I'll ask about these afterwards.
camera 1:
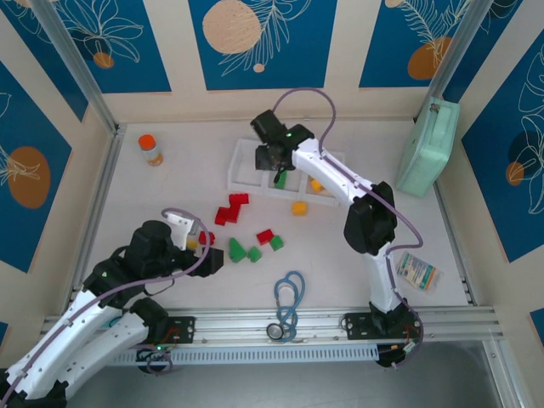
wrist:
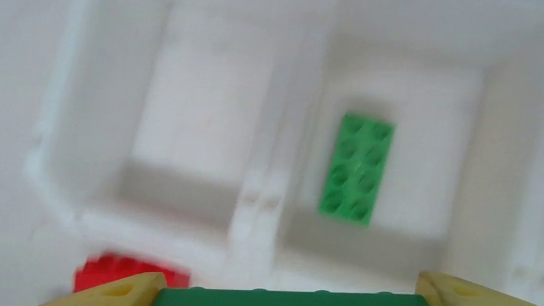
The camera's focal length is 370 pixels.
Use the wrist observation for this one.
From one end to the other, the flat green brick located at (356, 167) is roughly 6.4cm.
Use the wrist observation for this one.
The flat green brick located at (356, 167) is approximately 3.2cm in width.
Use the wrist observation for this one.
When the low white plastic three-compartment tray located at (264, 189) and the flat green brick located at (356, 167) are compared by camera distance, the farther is the flat green brick.
